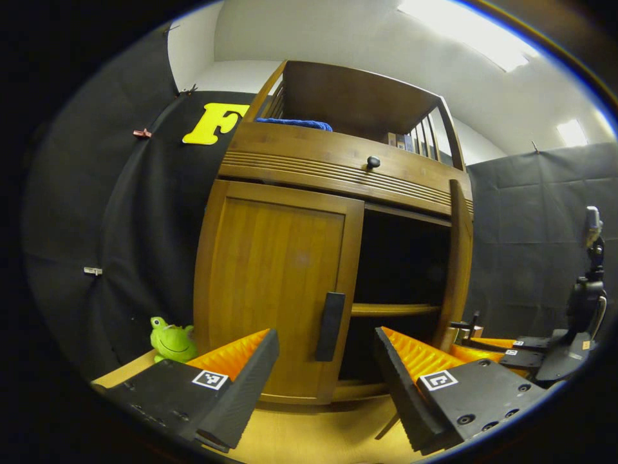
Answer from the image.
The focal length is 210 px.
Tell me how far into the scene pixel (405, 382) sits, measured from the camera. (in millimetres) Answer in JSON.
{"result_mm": 64}

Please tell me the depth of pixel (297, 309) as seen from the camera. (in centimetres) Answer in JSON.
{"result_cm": 31.9}

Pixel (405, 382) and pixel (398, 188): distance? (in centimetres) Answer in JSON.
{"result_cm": 36.6}

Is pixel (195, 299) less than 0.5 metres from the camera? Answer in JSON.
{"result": true}

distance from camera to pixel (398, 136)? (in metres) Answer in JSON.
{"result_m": 0.662}

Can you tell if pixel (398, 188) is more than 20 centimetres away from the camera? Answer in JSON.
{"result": true}

